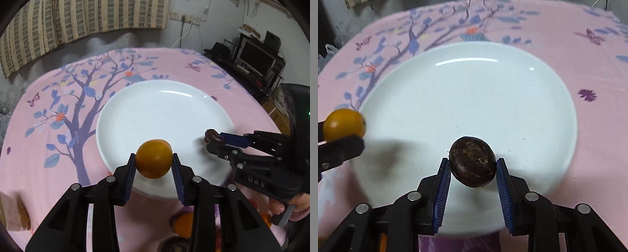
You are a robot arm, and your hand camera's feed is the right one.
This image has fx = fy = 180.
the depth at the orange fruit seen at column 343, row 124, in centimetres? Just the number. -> 11.1
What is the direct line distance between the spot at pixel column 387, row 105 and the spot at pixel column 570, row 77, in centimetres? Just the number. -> 26.3
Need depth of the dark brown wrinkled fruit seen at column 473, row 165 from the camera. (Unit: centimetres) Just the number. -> 11.1
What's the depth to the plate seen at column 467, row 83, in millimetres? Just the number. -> 230
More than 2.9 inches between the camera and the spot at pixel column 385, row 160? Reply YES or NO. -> YES
